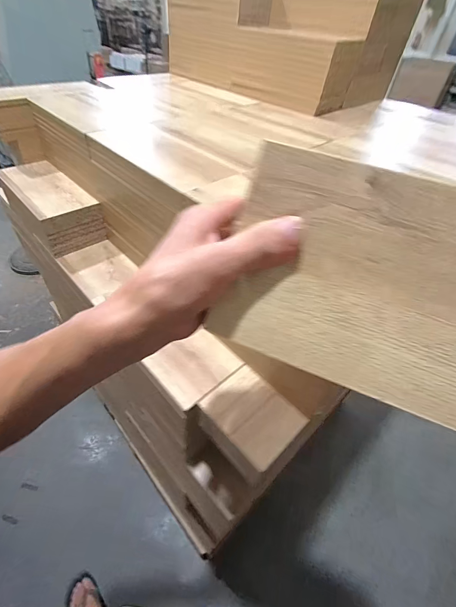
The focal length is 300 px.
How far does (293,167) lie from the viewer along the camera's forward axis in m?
0.188

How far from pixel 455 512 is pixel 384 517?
0.354m

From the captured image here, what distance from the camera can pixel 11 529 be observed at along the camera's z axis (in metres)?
1.288

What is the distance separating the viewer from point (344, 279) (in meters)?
0.190

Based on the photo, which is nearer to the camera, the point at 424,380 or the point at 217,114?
the point at 424,380

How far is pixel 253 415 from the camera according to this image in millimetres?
458

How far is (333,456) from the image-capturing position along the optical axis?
1.535 metres

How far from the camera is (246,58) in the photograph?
41.68 inches

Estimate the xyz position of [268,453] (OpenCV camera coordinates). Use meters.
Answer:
(0.056, 0.210, 0.417)

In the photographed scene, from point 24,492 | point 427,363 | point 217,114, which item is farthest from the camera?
point 24,492

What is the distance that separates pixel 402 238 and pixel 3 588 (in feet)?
6.328

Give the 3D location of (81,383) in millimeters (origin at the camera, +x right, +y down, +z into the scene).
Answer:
(-117, 64, 229)

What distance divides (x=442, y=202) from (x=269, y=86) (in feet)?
3.885

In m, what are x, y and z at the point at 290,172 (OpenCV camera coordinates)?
(0.038, -0.081, 0.188)

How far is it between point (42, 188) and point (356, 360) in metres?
0.792

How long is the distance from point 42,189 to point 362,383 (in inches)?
30.98

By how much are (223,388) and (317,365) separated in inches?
11.98

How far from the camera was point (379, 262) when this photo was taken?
0.184 metres

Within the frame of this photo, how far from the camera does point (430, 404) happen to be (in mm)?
188

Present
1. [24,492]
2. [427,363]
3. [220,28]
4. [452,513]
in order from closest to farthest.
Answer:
[427,363]
[220,28]
[24,492]
[452,513]

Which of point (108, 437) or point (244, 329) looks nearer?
point (244, 329)

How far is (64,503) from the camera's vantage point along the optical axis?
140.6 cm

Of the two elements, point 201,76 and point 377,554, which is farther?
point 377,554
